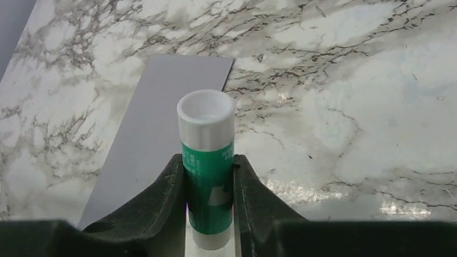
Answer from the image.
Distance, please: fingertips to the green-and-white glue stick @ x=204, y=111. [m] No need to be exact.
About 0.04 m from the green-and-white glue stick.
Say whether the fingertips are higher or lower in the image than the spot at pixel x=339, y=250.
The fingertips are higher in the image.
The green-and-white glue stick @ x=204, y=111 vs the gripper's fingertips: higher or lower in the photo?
The green-and-white glue stick @ x=204, y=111 is higher in the photo.
